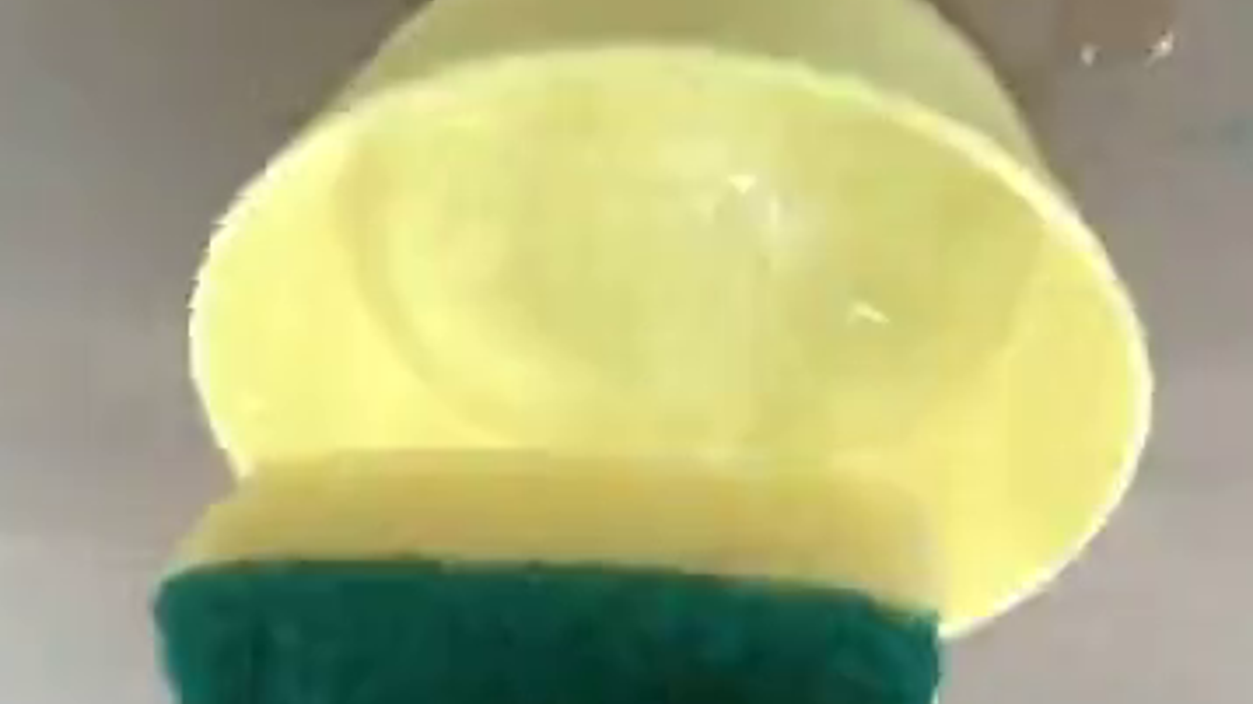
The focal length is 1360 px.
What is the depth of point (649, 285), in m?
0.20
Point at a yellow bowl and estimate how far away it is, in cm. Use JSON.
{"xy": [677, 190], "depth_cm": 19.1}
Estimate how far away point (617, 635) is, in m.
0.11
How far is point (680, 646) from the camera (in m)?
0.11
